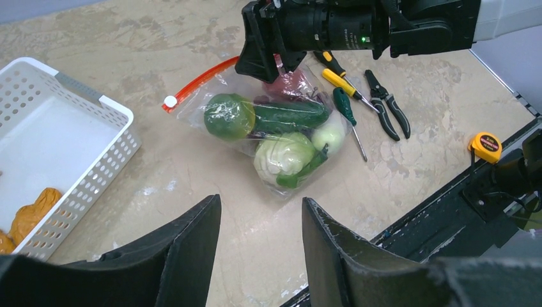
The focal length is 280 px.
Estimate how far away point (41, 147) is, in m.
0.447
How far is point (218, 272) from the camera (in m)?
0.415
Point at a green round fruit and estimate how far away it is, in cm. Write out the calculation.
Pixel: (229, 116)
Edge pixels: (203, 117), (255, 117)
Size in pixels = 255 − 203 = 52 px
Actual size ≈ 7.2 cm
Distance from the camera = focal length × actual size / size in pixels = 280 × 7.2 / 52 = 38.8 cm
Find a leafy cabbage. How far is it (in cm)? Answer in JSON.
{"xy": [285, 153], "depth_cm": 40.6}
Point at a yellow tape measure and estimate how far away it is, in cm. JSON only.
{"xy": [486, 146], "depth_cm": 55.8}
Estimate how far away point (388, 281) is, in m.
0.043
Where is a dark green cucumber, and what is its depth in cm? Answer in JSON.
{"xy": [287, 115], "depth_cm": 41.1}
